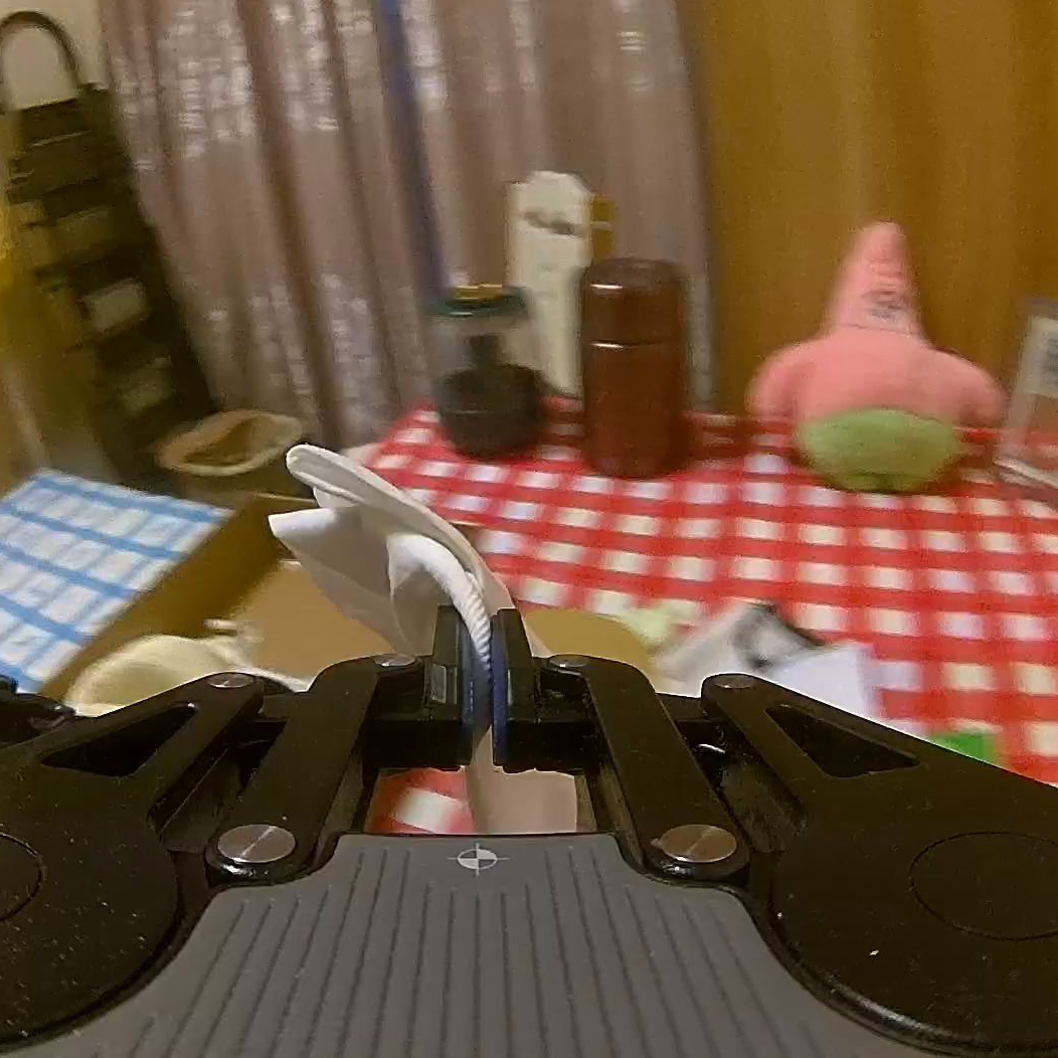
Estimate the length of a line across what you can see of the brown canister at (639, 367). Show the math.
True span ~ 10.0 cm
Opposite edges: (581, 369), (685, 367)
Span in pixels = sqrt((685 - 581)**2 + (369 - 367)**2) = 104 px
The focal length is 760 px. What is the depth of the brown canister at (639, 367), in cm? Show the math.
Distance from the camera = focal length * true span / span in pixels = 760 * 10.0 / 104 = 73.1 cm
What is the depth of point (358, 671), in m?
0.10
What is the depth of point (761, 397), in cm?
67.4
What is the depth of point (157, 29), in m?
1.86
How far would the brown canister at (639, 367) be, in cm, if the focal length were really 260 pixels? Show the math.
Distance from the camera = focal length * true span / span in pixels = 260 * 10.0 / 104 = 25.0 cm
